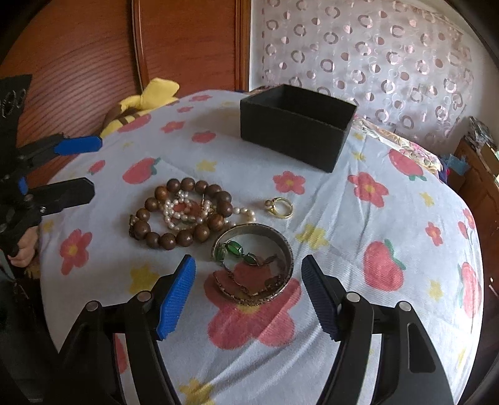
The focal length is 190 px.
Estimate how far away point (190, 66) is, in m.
0.779
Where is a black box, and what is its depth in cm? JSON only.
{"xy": [304, 124], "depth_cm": 18.1}
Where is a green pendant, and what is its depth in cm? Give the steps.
Position in the image: (233, 246)
Opposite edges: (226, 243), (243, 253)
Size in the image = sqrt((243 - 226)**2 + (253 - 243)**2) = 20 px
Actual size ~ 1.4 cm
Depth = focal length * actual size / size in the image = 190 * 1.4 / 20 = 13.3 cm
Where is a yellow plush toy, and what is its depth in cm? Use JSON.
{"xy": [160, 92], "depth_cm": 53.9}
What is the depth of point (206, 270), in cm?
13.2
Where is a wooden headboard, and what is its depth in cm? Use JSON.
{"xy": [196, 48], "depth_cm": 72.7}
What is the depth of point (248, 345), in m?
0.099
